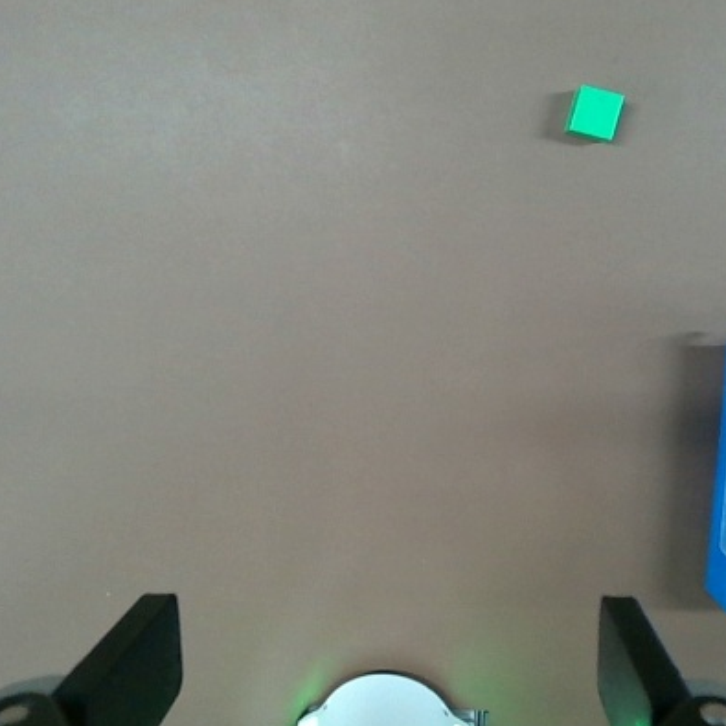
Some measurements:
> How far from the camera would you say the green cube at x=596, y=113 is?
Looks like 56.4 centimeters.
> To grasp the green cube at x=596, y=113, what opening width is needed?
3.8 centimeters
